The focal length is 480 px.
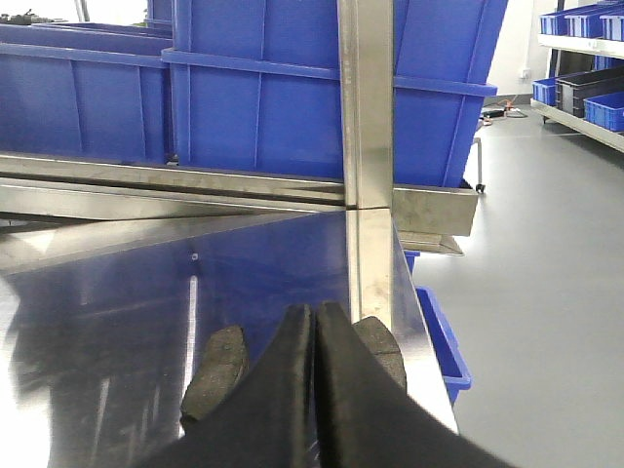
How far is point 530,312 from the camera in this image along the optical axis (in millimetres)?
1755

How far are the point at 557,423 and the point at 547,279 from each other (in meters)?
0.777

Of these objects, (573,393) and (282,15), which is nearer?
(282,15)

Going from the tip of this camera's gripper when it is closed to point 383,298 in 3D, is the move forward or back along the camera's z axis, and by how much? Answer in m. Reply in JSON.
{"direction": "forward", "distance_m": 0.326}

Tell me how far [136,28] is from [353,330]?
1104 millimetres

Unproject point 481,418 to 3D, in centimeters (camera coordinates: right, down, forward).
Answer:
(45.8, 54.0, 132.7)

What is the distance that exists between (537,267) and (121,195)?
1.839 metres

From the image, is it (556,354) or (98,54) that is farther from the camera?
(556,354)

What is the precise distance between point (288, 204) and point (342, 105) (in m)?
0.161

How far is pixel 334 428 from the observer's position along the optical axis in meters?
0.073

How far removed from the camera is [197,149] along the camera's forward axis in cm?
73.2

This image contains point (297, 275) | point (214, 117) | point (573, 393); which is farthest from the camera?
point (573, 393)

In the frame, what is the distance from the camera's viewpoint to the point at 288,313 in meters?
0.107

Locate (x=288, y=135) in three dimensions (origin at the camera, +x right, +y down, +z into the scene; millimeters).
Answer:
(-37, -129, 722)

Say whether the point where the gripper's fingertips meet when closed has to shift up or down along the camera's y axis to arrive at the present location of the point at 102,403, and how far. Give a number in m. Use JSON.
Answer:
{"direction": "down", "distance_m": 0.096}

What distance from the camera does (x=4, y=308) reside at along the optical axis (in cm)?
46.2

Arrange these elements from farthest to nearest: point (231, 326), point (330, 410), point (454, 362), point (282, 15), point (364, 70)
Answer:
point (454, 362) > point (282, 15) > point (364, 70) > point (231, 326) > point (330, 410)

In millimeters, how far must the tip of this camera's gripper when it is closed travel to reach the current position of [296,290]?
354

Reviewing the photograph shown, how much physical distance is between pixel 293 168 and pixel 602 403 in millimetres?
1195

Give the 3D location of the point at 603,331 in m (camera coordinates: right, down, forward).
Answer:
(0.978, 0.372, 1.642)

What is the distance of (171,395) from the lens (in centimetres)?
34.2

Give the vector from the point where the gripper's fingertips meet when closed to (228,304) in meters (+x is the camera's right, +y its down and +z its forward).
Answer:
(-0.079, 0.049, 0.332)

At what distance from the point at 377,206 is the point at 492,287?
56.33 inches

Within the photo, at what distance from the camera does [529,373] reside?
1.473 meters

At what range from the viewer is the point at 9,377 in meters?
0.364

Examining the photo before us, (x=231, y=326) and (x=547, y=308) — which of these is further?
(x=547, y=308)

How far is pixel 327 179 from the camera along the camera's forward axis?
708 millimetres
